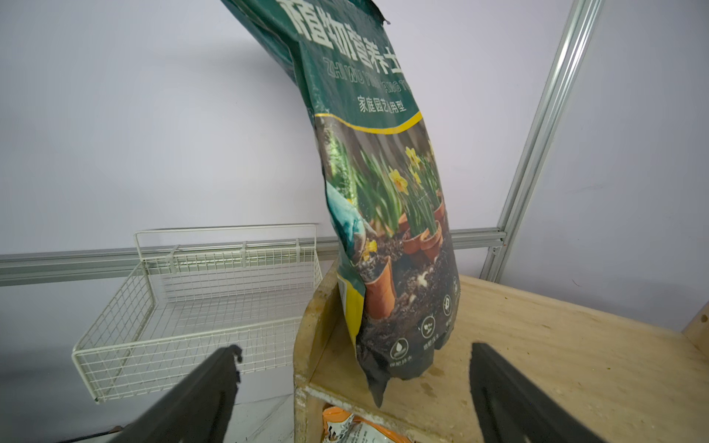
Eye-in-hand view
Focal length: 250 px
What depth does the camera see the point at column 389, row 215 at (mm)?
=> Depth: 168 millimeters.
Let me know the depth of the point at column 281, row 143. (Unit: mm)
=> 378 millimeters, roughly.
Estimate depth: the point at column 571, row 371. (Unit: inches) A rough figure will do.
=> Looks like 9 inches.
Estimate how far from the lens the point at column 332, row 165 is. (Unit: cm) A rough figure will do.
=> Approximately 14 centimeters.
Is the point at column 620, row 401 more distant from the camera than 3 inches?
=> yep
